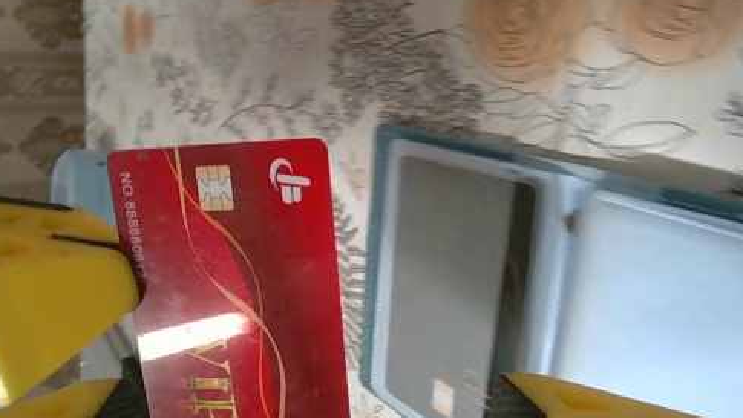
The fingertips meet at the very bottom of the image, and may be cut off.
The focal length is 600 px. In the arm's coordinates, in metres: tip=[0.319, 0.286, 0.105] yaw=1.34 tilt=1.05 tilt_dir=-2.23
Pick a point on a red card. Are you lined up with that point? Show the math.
Red card: pixel (227, 299)
Spot straight below the gripper: (608, 313)
Offset right in the picture ≈ -0.054 m
Offset up in the picture ≈ 0.003 m
Picture right, in the arm's axes = (cos(yaw), sin(yaw)) = (cos(1.34), sin(1.34)) = (0.229, 0.973)
Picture up, in the arm's axes = (-sin(yaw), cos(yaw)) = (-0.973, 0.229)
Move = offset right · picture right + offset up · picture up = -0.054 · (0.229, 0.973) + 0.003 · (-0.973, 0.229) = (-0.015, -0.052) m
Target = tip + move = (0.319, 0.286) + (-0.015, -0.052) = (0.304, 0.234) m
Distance to move = √((-0.015)² + (-0.052)²) = 0.054 m
Lined up (within 0.02 m)? 0.054 ≥ 0.02, so no
